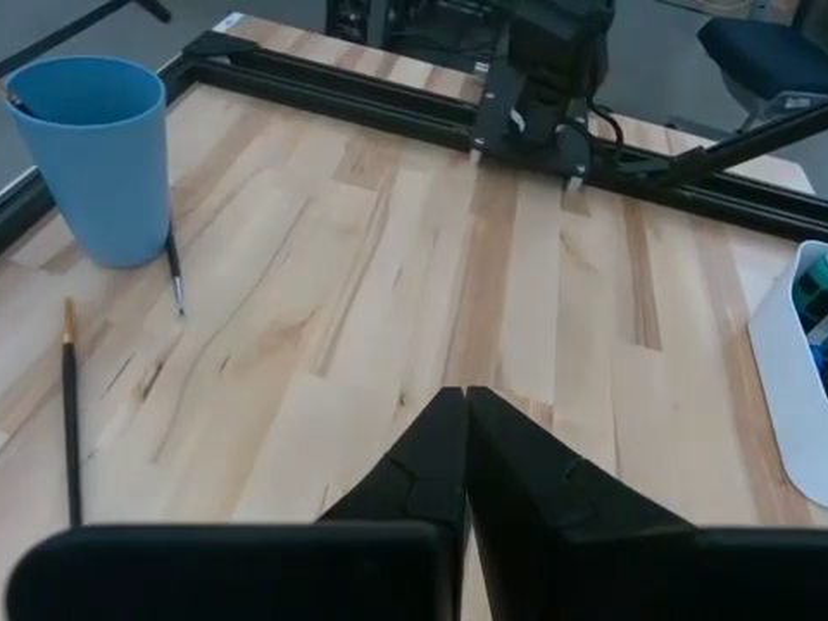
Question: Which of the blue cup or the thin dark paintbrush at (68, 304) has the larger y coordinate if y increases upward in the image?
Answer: The blue cup.

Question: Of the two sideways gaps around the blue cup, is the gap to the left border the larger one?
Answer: No.

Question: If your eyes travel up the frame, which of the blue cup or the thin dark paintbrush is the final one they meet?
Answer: The blue cup.

